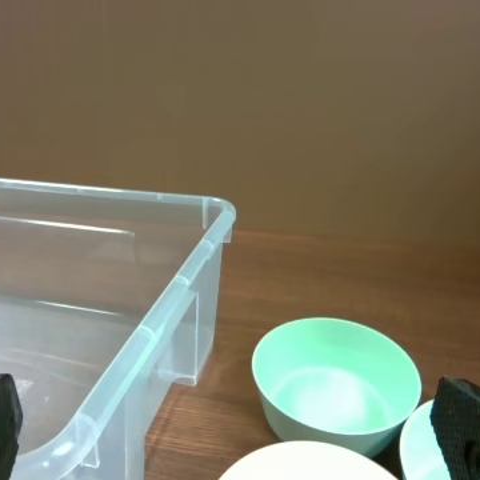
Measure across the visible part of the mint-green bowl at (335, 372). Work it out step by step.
Actual size ≈ 11.5 cm
Edge pixels: (252, 369), (419, 399)
Apparent size = √((419 - 252)² + (399 - 369)²) = 170 px
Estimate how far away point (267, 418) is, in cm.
30.6
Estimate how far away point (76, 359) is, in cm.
38.1
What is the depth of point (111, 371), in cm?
18.5
